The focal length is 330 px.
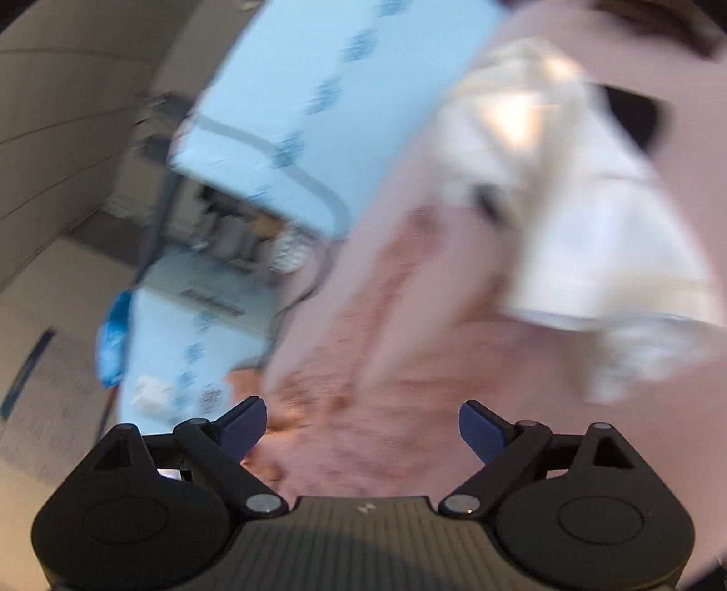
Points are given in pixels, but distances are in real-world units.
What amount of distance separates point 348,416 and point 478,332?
14.6 cm

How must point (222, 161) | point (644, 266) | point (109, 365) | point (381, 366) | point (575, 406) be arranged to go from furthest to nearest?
point (109, 365) > point (222, 161) > point (381, 366) > point (575, 406) > point (644, 266)

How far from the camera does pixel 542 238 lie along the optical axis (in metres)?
0.120

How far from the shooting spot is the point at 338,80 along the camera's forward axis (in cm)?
35.5

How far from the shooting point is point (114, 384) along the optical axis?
0.567 m

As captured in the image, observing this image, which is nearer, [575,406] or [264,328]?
[575,406]

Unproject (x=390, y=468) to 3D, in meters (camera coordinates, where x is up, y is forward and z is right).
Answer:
(-0.102, 0.223, 0.019)

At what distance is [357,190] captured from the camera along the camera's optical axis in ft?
1.498

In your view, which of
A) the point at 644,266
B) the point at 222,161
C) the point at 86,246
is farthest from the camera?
the point at 86,246

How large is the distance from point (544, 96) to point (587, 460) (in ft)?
0.632

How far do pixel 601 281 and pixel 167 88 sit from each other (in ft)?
14.412

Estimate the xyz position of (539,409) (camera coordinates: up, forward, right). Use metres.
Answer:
(-0.045, 0.156, 0.091)

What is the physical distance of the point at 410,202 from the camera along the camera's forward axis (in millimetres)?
363

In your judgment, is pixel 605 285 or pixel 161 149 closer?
pixel 605 285

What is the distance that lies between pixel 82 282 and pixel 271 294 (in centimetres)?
269.8

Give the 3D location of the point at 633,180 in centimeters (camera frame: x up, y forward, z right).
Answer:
(6.9, 11.6, 13.2)

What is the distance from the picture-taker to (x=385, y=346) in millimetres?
302

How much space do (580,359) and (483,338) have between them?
77mm

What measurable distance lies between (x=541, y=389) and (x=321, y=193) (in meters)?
0.390

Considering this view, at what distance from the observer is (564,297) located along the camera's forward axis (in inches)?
4.84

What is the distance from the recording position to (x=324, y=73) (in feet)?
1.134

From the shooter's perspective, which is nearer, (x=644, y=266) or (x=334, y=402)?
(x=644, y=266)

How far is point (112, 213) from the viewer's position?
10.131 ft
